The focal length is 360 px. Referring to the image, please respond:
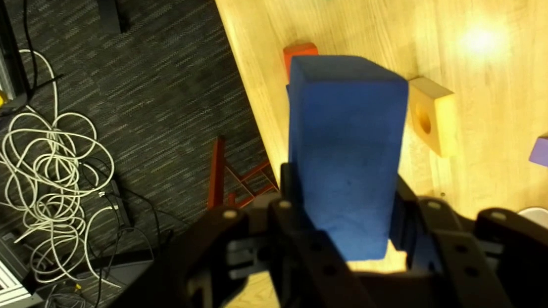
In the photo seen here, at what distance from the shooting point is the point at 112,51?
52.90 inches

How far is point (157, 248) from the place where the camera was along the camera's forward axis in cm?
167.9

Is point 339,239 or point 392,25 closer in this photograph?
point 339,239

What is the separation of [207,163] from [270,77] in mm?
1185

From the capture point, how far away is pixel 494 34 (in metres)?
0.436

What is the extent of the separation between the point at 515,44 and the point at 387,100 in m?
0.420

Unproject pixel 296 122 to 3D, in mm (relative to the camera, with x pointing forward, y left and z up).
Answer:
(142, -9, 12)

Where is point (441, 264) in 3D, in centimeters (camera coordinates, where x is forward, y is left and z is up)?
(9.1, -4.2, -2.8)

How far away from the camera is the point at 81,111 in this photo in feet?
4.687

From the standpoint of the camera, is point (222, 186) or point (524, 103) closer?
point (524, 103)

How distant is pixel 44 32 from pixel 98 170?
572 millimetres

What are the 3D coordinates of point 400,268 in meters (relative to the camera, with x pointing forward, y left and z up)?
(0.614, -0.212, -0.193)

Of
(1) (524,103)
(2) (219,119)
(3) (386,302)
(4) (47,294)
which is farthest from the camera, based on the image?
(4) (47,294)

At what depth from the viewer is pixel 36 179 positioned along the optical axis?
1512 mm

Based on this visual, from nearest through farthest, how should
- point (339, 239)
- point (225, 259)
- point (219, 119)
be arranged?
point (225, 259) < point (339, 239) < point (219, 119)

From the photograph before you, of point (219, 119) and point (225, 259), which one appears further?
point (219, 119)

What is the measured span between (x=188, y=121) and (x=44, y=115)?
0.556 metres

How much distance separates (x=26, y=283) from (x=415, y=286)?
1908mm

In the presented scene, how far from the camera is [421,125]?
1.482 feet

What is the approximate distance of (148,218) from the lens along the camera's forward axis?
1.686 m

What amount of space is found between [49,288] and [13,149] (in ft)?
2.167

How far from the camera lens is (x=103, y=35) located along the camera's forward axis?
131.6cm

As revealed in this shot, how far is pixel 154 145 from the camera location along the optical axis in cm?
152.2
